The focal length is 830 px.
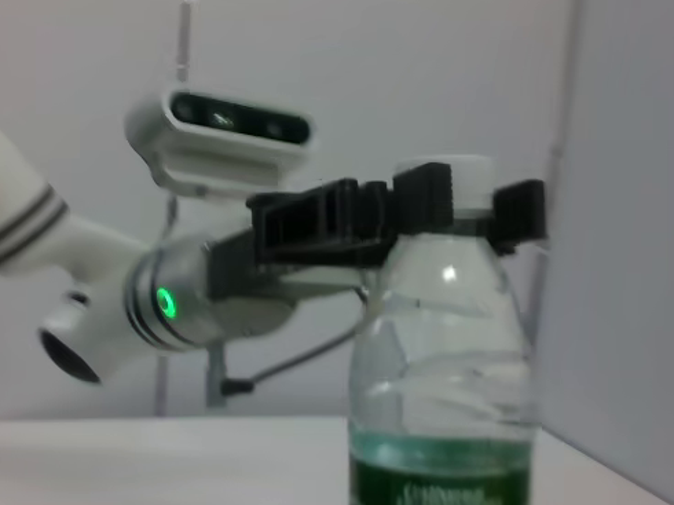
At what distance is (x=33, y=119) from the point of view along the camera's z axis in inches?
30.83

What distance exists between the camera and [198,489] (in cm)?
66.3

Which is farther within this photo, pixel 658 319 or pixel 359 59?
pixel 359 59

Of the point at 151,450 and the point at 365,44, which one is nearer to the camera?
the point at 151,450

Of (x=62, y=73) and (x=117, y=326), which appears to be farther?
(x=62, y=73)

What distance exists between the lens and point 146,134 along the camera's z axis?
0.374 m

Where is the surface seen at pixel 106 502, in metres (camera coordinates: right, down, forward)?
(-0.173, 0.188, 0.621)

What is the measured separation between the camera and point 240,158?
1.303ft

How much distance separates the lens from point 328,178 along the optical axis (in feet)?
2.878

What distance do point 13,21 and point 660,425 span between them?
68.7cm

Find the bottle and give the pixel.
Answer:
(444, 407)

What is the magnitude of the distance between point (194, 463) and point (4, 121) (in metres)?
0.362

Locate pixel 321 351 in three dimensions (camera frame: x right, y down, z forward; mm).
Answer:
(-17, 107, 898)

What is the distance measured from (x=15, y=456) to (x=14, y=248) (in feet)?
1.095

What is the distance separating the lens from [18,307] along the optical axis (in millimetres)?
792

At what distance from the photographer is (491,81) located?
35.35 inches

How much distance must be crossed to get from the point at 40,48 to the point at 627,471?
2.217 ft

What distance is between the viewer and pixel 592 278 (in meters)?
0.851
